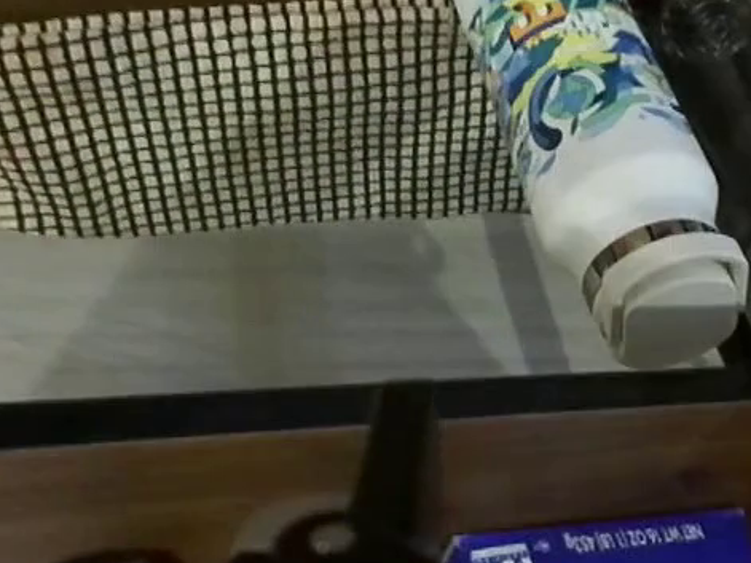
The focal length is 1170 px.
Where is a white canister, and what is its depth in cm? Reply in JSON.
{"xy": [609, 161], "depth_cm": 45.1}
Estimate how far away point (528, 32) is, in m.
0.50
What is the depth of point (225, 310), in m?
0.76
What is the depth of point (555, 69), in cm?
48.2
